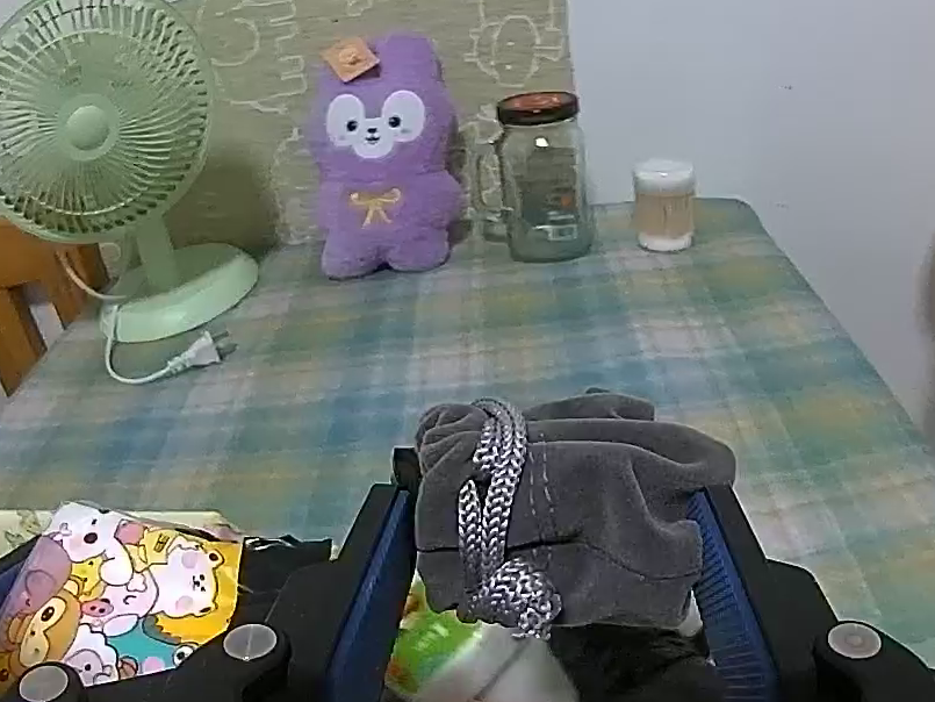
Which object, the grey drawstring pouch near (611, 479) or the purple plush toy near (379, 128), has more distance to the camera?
The purple plush toy
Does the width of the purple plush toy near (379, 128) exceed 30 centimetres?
Nope
